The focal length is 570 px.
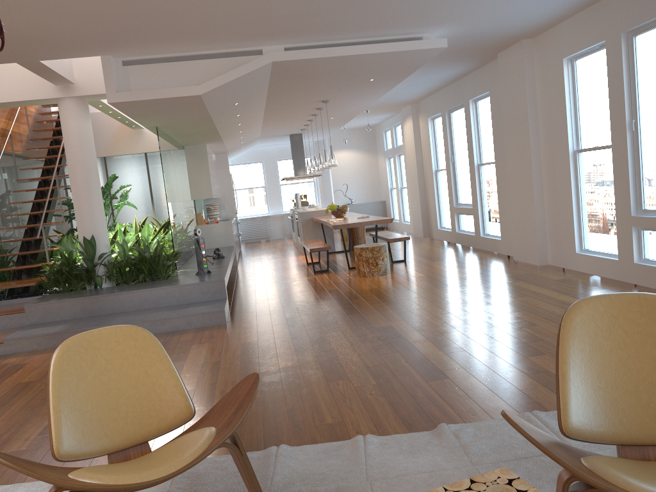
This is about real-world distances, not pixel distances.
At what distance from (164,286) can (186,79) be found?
7.23 ft

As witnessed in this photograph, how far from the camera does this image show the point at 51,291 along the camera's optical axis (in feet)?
22.6

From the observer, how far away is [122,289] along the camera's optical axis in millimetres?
6326

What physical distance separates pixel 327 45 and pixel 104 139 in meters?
6.32

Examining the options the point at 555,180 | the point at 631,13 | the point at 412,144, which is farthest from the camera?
the point at 412,144

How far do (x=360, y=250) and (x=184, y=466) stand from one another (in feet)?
18.9

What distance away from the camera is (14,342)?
213 inches

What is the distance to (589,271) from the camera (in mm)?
6153

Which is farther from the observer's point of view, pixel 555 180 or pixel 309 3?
pixel 555 180

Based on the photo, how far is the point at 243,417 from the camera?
206 centimetres

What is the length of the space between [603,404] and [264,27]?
4.28 metres

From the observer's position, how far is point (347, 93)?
809cm

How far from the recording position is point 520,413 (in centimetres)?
287

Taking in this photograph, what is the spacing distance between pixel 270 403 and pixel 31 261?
5.26 m

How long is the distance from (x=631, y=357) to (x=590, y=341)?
141mm

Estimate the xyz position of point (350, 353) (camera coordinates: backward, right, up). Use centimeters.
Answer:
(-420, 17, -80)

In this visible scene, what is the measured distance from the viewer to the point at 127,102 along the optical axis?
216 inches

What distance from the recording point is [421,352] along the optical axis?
13.3 ft

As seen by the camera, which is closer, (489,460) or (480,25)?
(489,460)

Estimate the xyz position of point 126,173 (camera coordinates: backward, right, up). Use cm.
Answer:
(-1076, -382, 138)

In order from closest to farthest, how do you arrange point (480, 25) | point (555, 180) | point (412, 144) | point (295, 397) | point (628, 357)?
1. point (628, 357)
2. point (295, 397)
3. point (480, 25)
4. point (555, 180)
5. point (412, 144)

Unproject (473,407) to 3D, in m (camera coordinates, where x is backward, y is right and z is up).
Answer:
(-3.00, 0.77, -0.85)

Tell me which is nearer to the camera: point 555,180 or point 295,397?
point 295,397
